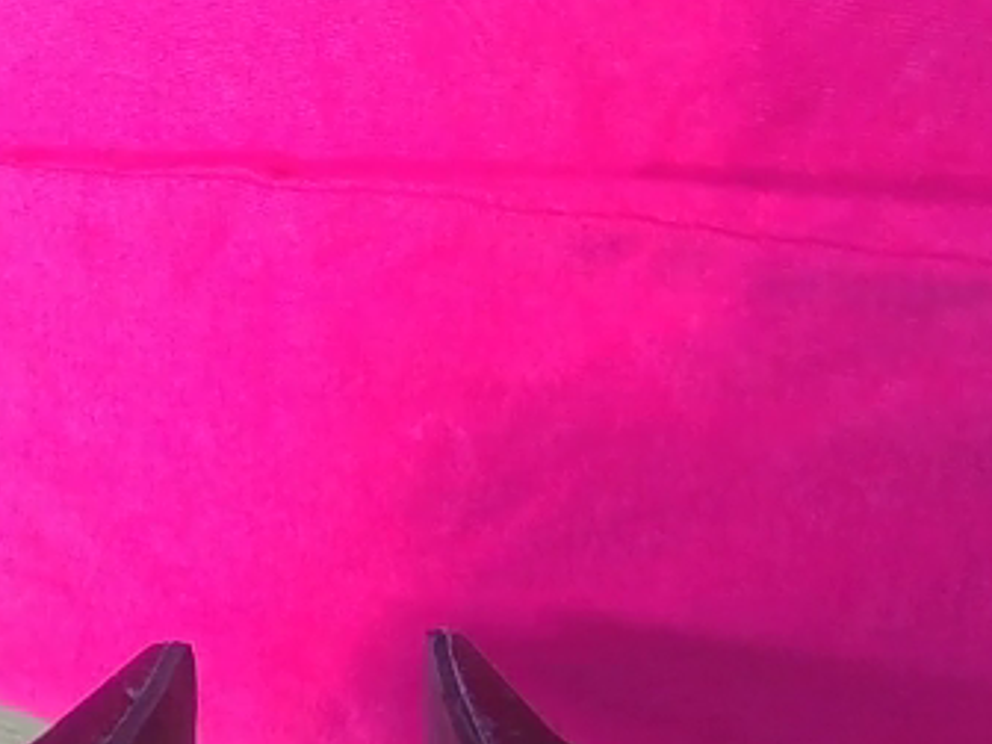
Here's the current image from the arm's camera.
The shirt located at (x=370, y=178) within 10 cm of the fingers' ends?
yes
